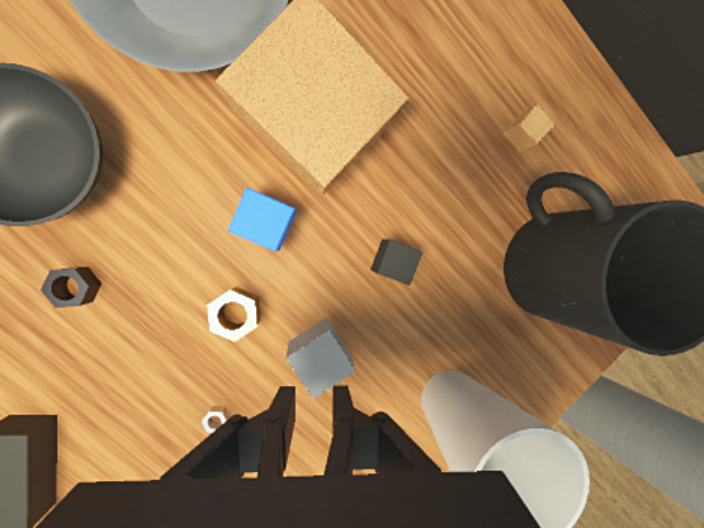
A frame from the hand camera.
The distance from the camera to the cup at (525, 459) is 20.5 cm.
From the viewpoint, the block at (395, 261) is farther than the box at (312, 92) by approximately 3.3 cm.
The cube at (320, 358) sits 20.5 cm from the camera.
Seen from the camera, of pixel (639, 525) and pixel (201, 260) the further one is pixel (639, 525).
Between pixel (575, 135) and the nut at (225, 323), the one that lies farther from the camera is pixel (575, 135).
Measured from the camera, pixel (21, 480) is 19.5 cm away.
